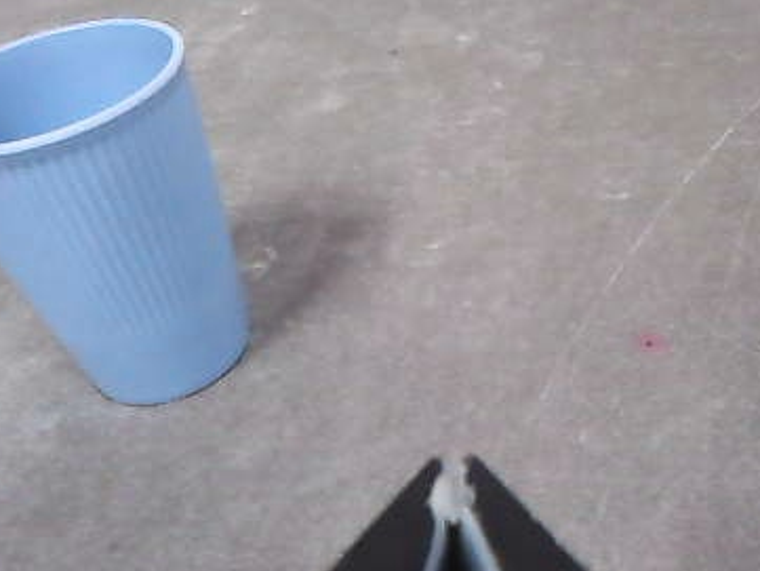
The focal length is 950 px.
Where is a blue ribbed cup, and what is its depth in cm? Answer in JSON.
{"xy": [66, 144], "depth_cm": 24.7}
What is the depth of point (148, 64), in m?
0.300
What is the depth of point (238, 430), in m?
0.301
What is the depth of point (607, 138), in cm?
40.0
